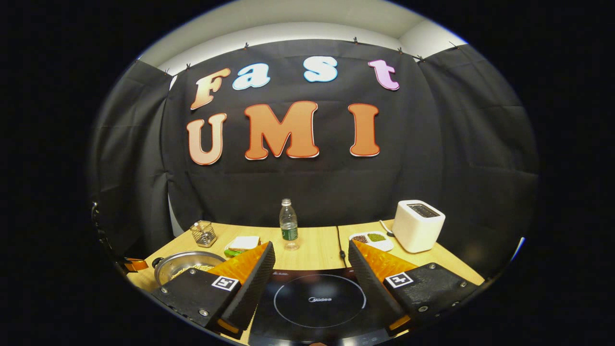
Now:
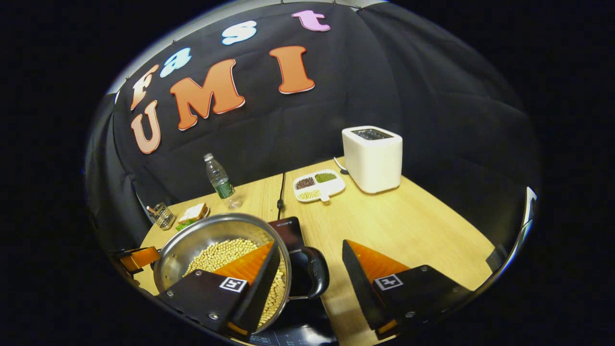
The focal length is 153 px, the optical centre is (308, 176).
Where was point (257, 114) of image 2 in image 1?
[325, 168]
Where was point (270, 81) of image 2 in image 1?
[343, 138]
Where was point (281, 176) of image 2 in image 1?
[335, 228]
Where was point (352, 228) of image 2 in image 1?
hidden
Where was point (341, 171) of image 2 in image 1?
[387, 233]
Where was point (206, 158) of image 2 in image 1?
[285, 204]
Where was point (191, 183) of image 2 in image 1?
[239, 210]
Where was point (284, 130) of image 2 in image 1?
[346, 188]
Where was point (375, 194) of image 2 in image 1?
[414, 253]
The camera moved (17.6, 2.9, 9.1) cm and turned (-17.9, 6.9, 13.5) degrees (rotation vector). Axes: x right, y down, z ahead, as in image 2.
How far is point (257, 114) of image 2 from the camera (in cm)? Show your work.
Match in image 1: (325, 168)
Lens distortion: too large to triangulate
Depth by eye ~ 54.2 cm
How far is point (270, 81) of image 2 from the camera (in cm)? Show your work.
Match in image 1: (343, 138)
Lens distortion: too large to triangulate
Depth by eye ~ 48.6 cm
